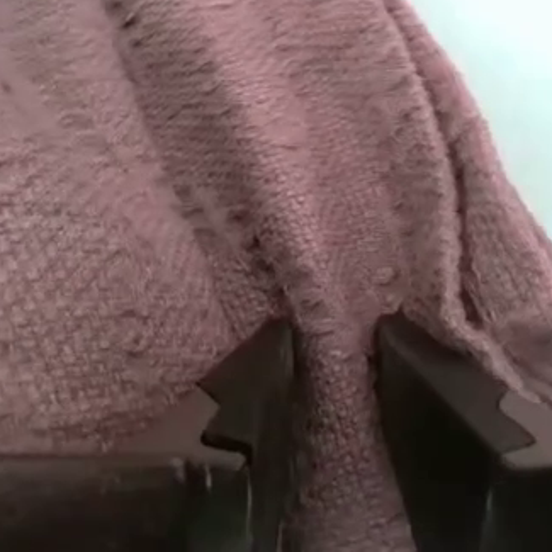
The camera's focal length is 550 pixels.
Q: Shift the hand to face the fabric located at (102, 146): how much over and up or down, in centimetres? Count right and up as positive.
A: [-4.4, 3.7]
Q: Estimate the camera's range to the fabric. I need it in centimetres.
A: 10.4
